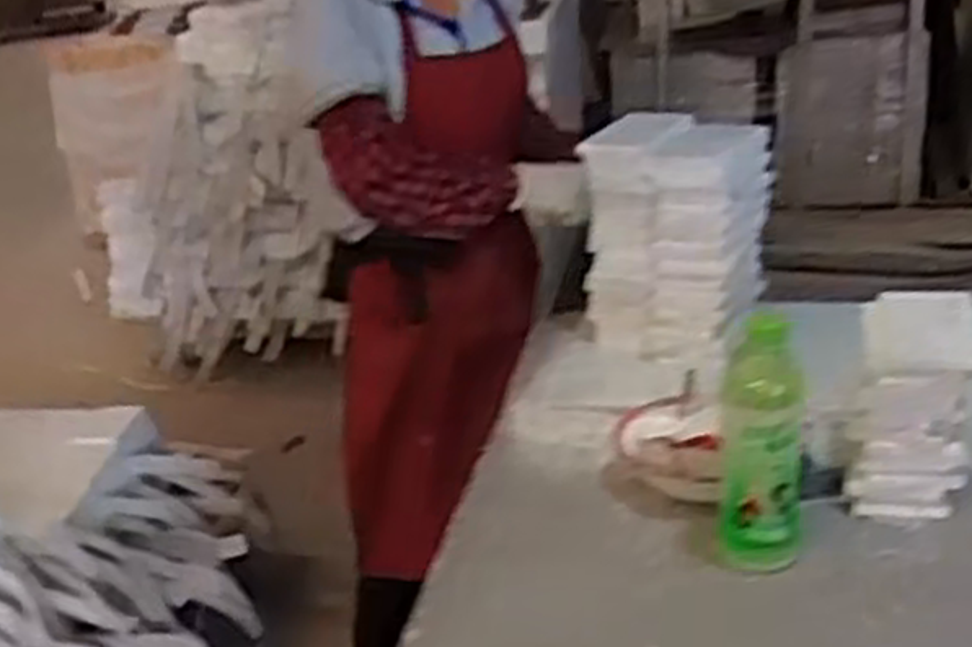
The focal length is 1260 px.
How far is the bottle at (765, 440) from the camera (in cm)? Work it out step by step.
Opposite edges: (763, 308), (758, 571)
Physical size ≈ 20.6 cm
Apparent size = √((763 - 758)² + (571 - 308)²) = 263 px
Distance = focal length × physical size / apparent size = 1260 × 20.6 / 263 = 98.7 cm
